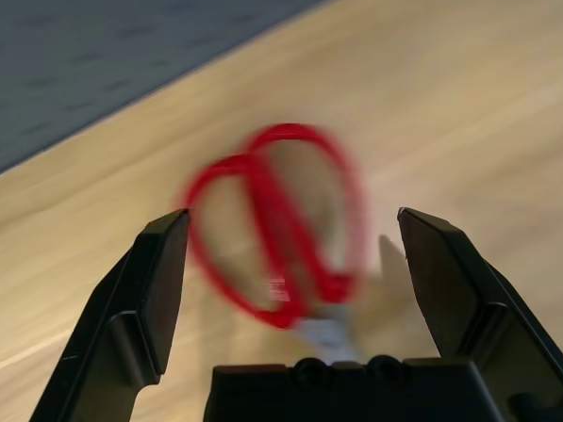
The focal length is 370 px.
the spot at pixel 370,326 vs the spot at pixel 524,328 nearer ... The spot at pixel 524,328
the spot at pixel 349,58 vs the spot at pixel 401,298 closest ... The spot at pixel 401,298
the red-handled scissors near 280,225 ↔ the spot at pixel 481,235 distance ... 3.6 inches
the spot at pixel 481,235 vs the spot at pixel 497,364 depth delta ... 3.2 inches
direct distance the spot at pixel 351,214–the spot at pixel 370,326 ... 2.0 inches
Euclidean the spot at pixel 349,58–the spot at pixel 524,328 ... 6.1 inches
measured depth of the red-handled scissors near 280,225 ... 6.8 inches
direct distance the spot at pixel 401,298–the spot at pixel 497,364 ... 3.2 inches
